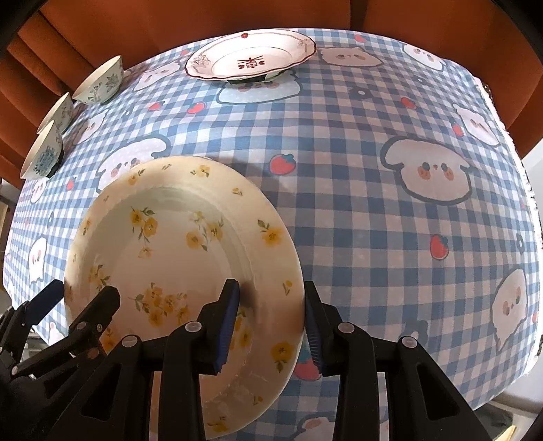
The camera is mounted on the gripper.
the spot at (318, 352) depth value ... 70 millimeters
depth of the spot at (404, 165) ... 166 millimeters
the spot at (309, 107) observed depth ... 201 millimeters
